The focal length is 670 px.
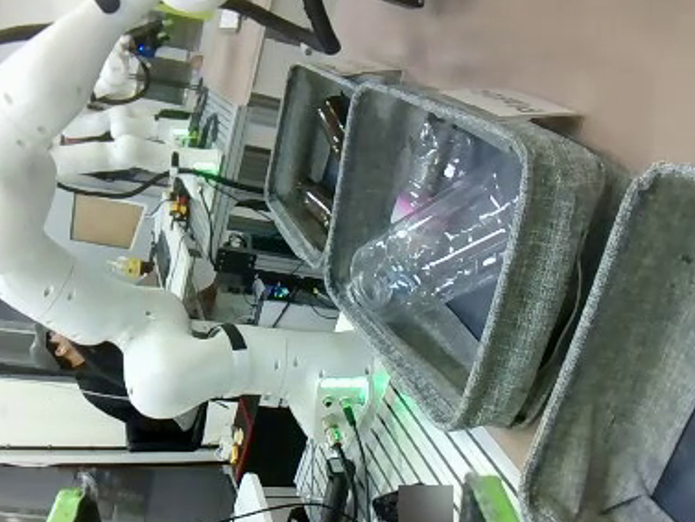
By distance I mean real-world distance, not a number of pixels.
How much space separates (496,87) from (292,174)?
1.470 ft

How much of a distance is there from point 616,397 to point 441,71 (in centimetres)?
44.7

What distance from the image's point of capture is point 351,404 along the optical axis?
1041 mm

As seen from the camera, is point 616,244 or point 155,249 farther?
point 155,249

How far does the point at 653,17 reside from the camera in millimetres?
431

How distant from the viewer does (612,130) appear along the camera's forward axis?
0.467 meters

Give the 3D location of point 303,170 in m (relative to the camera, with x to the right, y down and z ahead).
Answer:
(-0.065, -0.137, 1.003)

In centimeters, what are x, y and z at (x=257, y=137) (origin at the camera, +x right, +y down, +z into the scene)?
(-34.7, -48.9, 259.0)

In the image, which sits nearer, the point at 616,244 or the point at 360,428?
the point at 616,244

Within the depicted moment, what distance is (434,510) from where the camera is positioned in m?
0.749

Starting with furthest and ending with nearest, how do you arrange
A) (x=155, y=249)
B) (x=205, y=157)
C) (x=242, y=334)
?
(x=155, y=249) → (x=205, y=157) → (x=242, y=334)

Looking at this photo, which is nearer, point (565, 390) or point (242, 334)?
point (565, 390)

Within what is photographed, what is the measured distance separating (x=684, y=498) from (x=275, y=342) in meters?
0.755

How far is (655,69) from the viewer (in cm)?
42.9

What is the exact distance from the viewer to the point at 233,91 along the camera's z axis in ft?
7.932

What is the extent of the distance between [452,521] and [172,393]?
452mm

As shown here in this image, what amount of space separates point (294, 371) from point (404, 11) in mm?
556

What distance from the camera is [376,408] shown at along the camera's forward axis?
1015 mm

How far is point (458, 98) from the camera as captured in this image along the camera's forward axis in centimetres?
54.2

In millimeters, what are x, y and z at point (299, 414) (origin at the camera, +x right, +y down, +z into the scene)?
(-76, 249, 1068)

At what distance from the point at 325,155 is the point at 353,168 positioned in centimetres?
32.2

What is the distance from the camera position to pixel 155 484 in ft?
12.597

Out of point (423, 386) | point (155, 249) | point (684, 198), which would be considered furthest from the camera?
point (155, 249)
